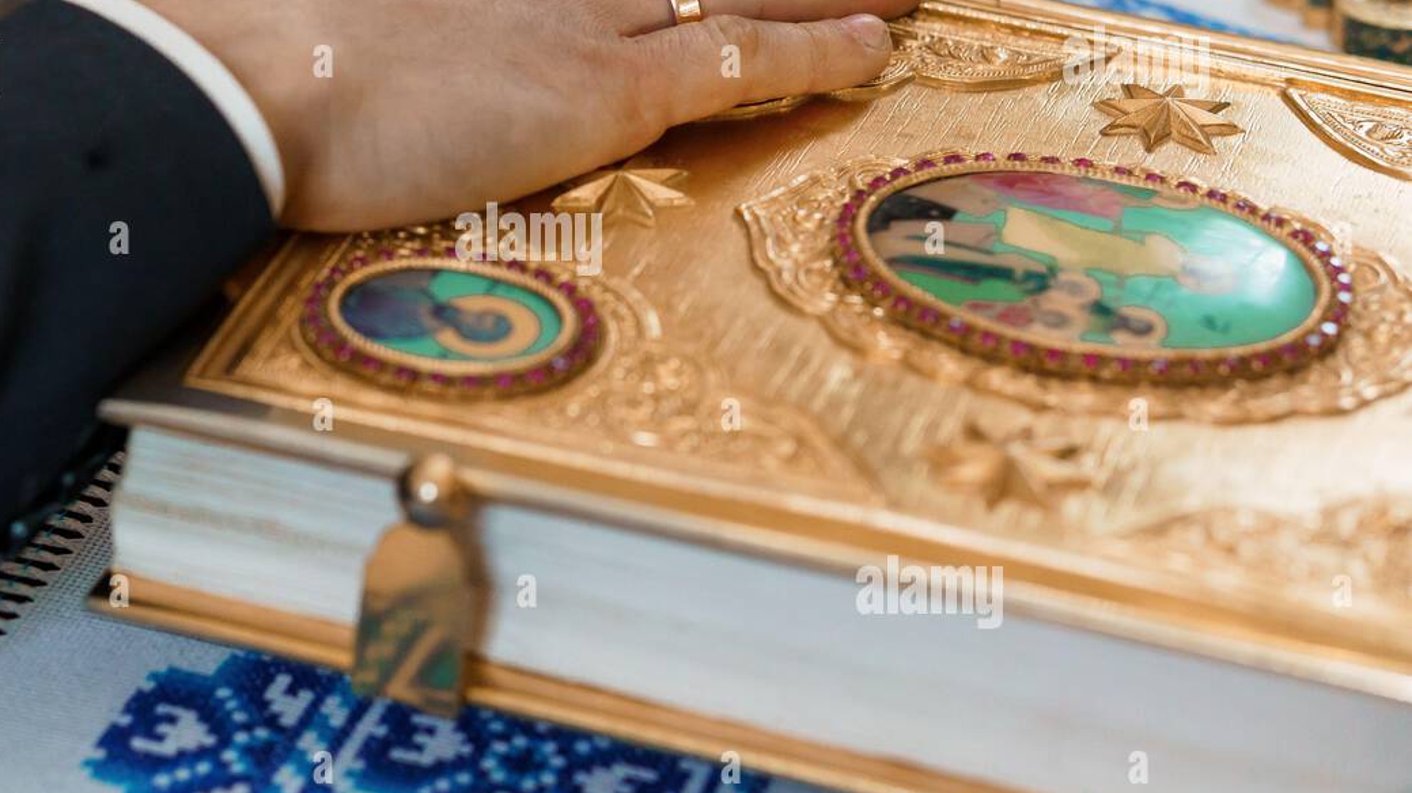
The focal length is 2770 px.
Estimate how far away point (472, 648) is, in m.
0.471
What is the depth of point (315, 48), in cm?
52.6
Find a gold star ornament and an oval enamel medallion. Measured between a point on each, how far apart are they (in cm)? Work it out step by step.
Gold star ornament: at (1013, 466), depth: about 45.3 cm
Oval enamel medallion: at (1091, 266), depth: about 50.7 cm
Offset across the image: about 4.1 cm
Depth offset = 50.7 - 45.3 = 5.4 cm
Distance = sqrt(offset across the image^2 + depth offset^2) = sqrt(4.1^2 + 5.4^2) = 6.8 cm
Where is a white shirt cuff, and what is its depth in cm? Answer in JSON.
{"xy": [195, 72], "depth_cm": 50.5}
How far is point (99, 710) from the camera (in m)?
0.482
